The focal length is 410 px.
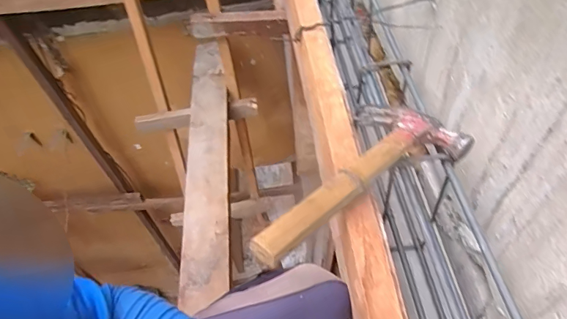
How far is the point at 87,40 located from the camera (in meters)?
1.638

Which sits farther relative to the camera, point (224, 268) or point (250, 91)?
point (250, 91)

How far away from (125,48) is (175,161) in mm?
697

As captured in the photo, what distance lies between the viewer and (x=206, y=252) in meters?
1.016

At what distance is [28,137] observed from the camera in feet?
6.696

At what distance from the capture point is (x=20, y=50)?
62.84 inches

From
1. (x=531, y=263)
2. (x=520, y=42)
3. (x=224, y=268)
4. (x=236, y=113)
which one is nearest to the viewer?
(x=520, y=42)

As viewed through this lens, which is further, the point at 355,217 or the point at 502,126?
the point at 502,126

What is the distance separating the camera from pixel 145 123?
4.715 feet

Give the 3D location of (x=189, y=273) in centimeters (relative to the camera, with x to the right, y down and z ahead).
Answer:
(-22.4, 27.1, 98.8)

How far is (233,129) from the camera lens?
165.5cm

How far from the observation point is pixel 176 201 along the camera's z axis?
2.332 meters

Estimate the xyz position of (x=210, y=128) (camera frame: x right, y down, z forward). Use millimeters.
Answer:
(-226, -97, 1287)

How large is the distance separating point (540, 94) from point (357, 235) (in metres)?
0.213

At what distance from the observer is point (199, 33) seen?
1218 mm

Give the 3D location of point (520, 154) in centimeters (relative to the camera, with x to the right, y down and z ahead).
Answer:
(24.6, -0.6, 43.0)

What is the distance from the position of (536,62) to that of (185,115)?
1228 mm

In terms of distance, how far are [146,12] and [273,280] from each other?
1.309m

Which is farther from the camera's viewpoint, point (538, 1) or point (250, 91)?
point (250, 91)

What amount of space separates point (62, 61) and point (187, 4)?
59.5 centimetres

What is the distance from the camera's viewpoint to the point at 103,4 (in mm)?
1283

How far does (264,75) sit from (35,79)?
38.29 inches

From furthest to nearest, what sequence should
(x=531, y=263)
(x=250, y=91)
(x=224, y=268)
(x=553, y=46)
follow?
(x=250, y=91), (x=224, y=268), (x=531, y=263), (x=553, y=46)
